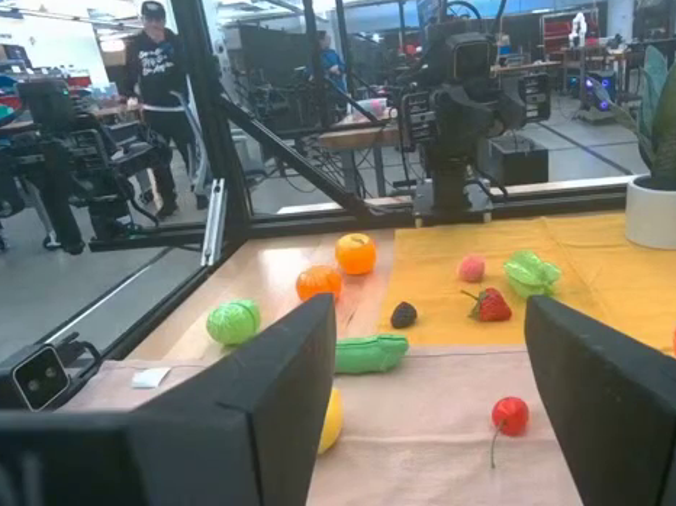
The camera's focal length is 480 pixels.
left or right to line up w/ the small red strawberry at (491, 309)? right
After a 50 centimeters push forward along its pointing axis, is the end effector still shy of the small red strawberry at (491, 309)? no
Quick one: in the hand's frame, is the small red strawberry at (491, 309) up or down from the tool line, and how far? 16.4 centimeters down
